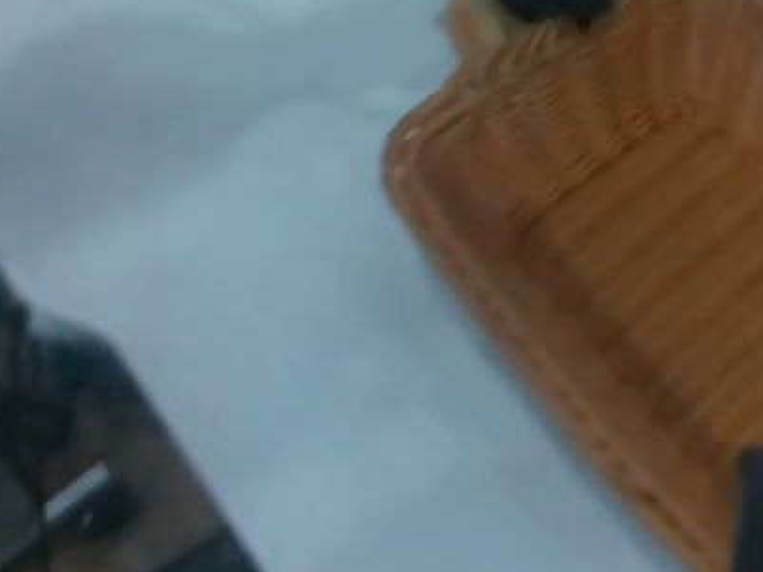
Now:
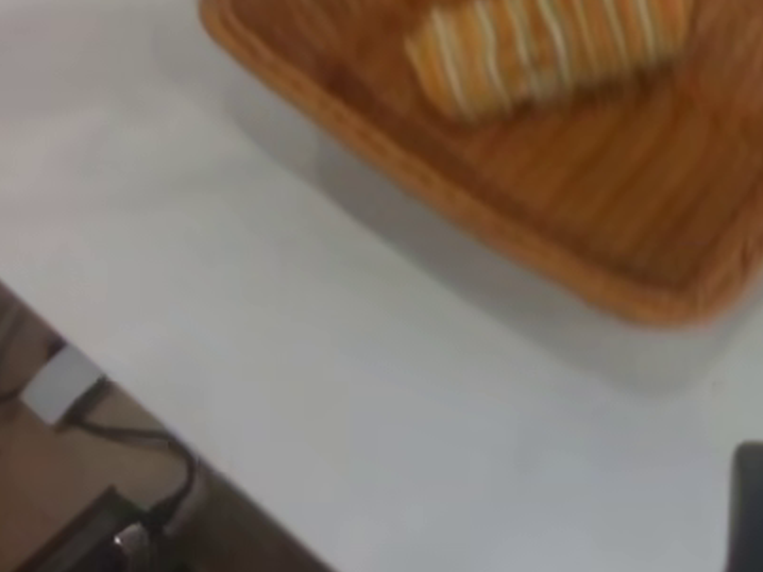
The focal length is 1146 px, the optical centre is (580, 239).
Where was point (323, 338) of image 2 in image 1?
[453, 531]
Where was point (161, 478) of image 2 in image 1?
hidden
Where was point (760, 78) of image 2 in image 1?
out of view
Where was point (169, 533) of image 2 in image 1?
hidden
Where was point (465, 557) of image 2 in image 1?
out of view
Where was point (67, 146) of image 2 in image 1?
[246, 252]
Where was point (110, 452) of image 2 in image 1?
hidden
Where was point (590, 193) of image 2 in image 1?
out of view
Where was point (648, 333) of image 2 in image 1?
out of view
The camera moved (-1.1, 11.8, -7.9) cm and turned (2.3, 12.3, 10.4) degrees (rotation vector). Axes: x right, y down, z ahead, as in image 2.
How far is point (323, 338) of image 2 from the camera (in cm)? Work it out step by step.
In image 1: (453, 531)
Lens distortion: small
Corrected for the turn = (453, 531) rotated by (-2.3, -12.3, -10.4) degrees = (256, 637)
Disparity in y = 637 − 338 = 299 px
Pixels from centre = 637 − 239 = 398 px
Depth = (focal length × move down − pixels from centre × move ahead) ÷ disparity = (1146 × 11.8 − 398 × (-7.9)) ÷ 299 = (13522.8 − (-3144.2)) ÷ 299 = 16667 ÷ 299 = 55.7 cm
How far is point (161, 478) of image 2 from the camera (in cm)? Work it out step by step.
In image 1: hidden, so can't triangulate
Depth ≈ 138.2 cm
